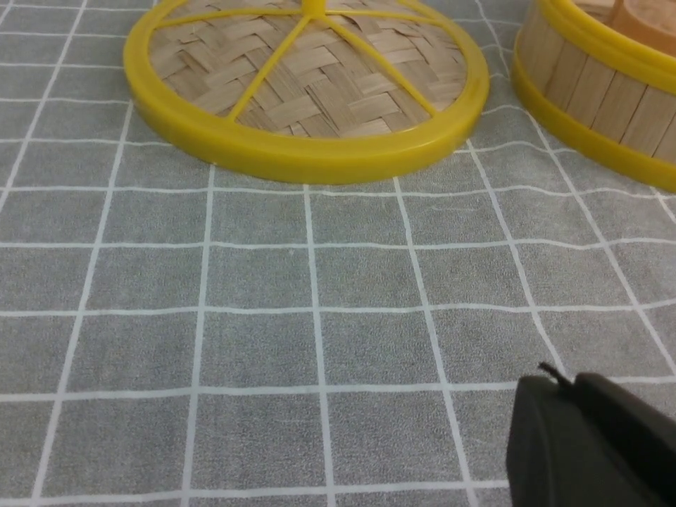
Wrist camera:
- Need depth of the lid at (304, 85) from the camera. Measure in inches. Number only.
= 13.0
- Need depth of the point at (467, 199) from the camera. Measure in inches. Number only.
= 12.5
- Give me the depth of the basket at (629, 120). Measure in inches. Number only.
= 13.0
